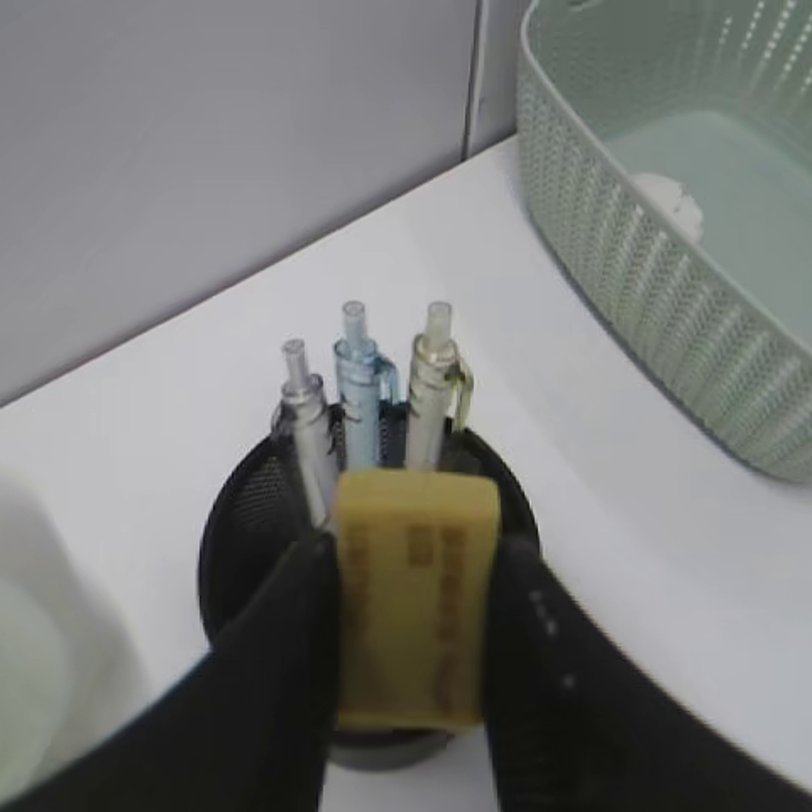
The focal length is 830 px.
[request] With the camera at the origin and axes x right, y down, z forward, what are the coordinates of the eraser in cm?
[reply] (0.3, 2.8, 10.5)
